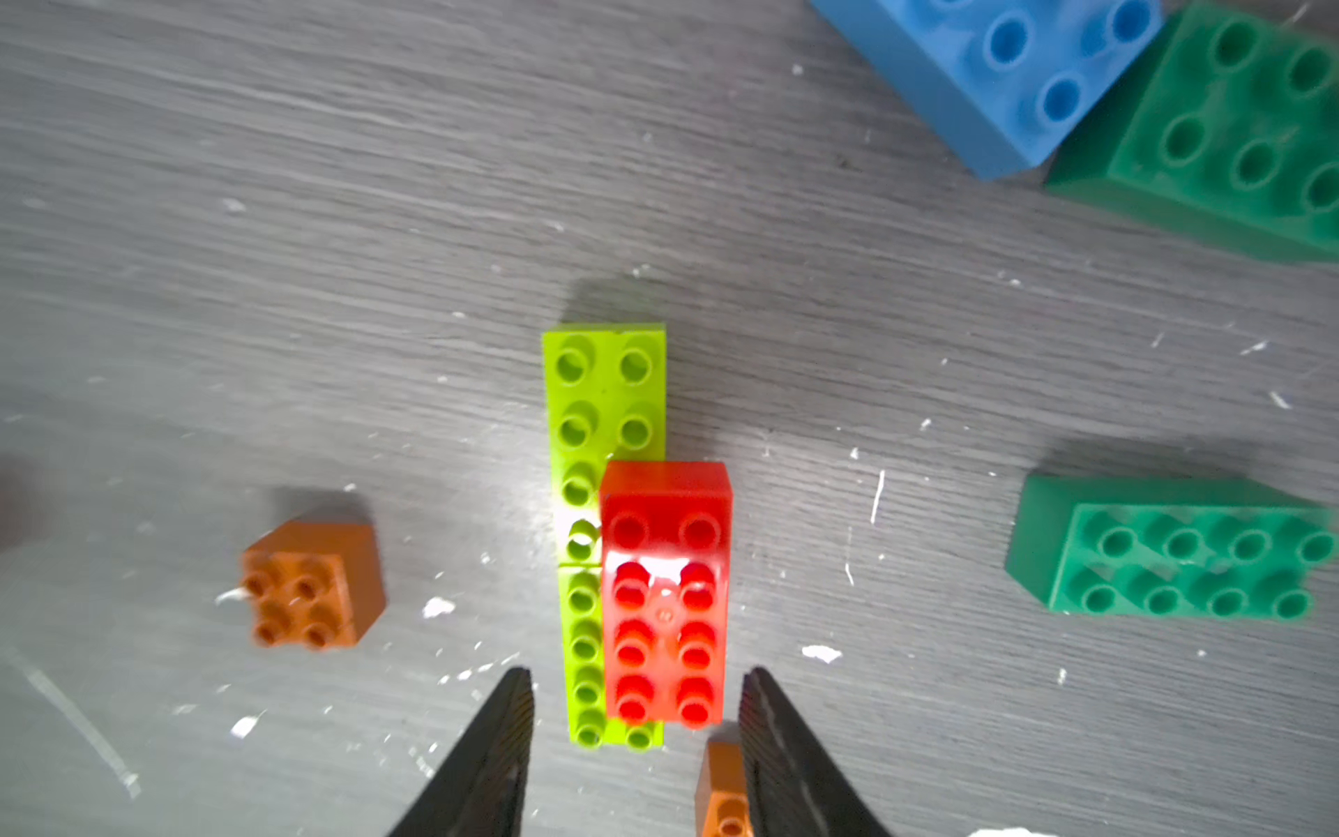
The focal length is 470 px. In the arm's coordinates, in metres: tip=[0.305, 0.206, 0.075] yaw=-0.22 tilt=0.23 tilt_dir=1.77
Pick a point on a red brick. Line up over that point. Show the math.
Red brick: at (664, 617)
Where the gripper would land: (657, 612)
Gap right in the image ≈ 0.002 m
Gap up in the image ≈ -0.002 m
Image right, in the arm's axes = (cos(yaw), sin(yaw)) = (cos(-0.22), sin(-0.22)) = (0.976, -0.218)
Image up, in the arm's axes = (-sin(yaw), cos(yaw)) = (0.218, 0.976)
Move = gap right * image right + gap up * image up = 0.002 * (0.976, -0.218) + (-0.002) * (0.218, 0.976) = (0.002, -0.002) m
Target = tip + move = (0.305, 0.206) + (0.002, -0.002) = (0.307, 0.204) m
Length of the move = sqrt(0.002^2 + (-0.002)^2) = 0.003 m
Lined up before the move (within 0.02 m)? 0.003 < 0.02, so yes
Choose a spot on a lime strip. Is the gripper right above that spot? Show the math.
Lime strip: at (604, 404)
Where the gripper would land: (657, 612)
Gap right in the image ≈ -0.015 m
Gap up in the image ≈ 0.046 m
Image right, in the arm's axes = (cos(yaw), sin(yaw)) = (cos(-0.22), sin(-0.22)) = (0.976, -0.218)
Image up, in the arm's axes = (-sin(yaw), cos(yaw)) = (0.218, 0.976)
Move = gap right * image right + gap up * image up = -0.015 * (0.976, -0.218) + 0.046 * (0.218, 0.976) = (-0.005, 0.048) m
Target = tip + move = (0.305, 0.206) + (-0.005, 0.048) = (0.300, 0.254) m
Length of the move = sqrt((-0.005)^2 + 0.048^2) = 0.048 m
Lined up (within 0.02 m)? 0.048 >= 0.02, so no
